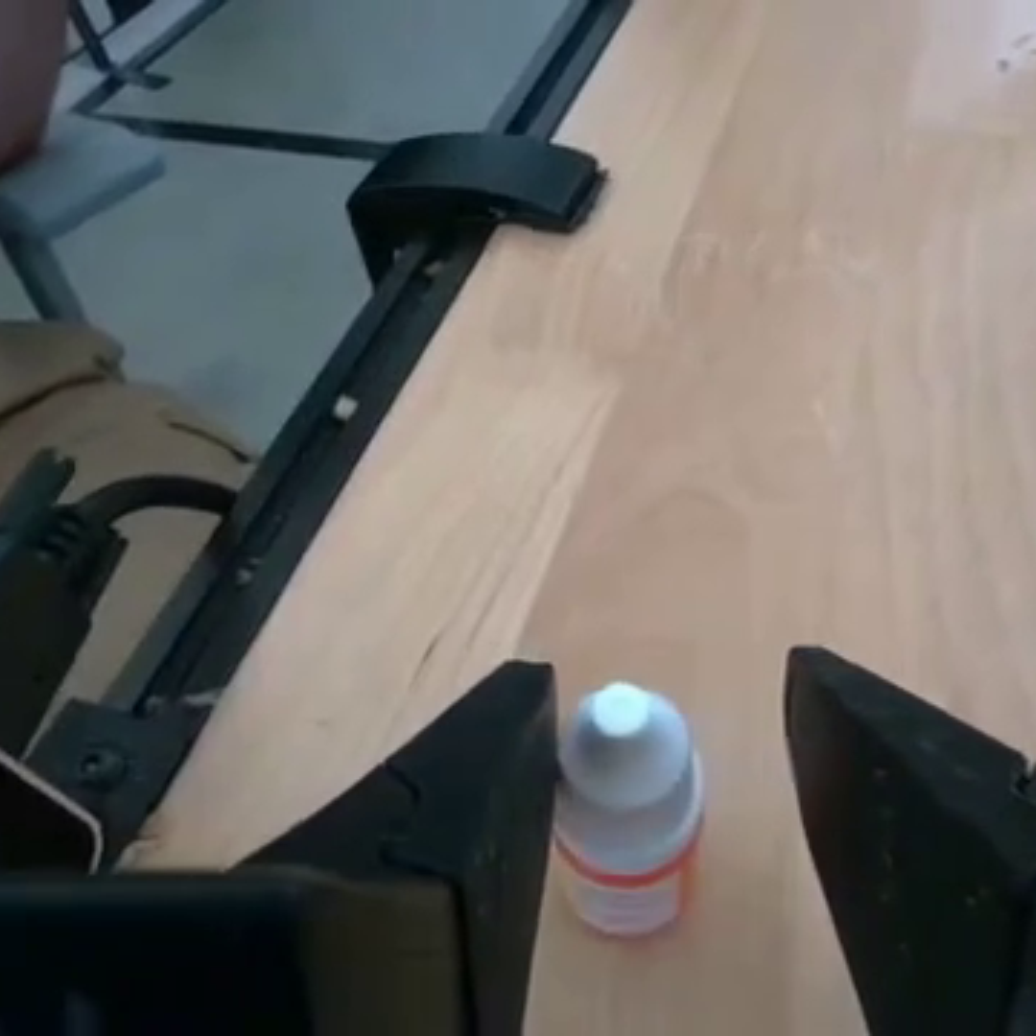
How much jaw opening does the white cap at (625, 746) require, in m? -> 0.013 metres
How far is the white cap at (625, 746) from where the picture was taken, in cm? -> 9.4 centimetres
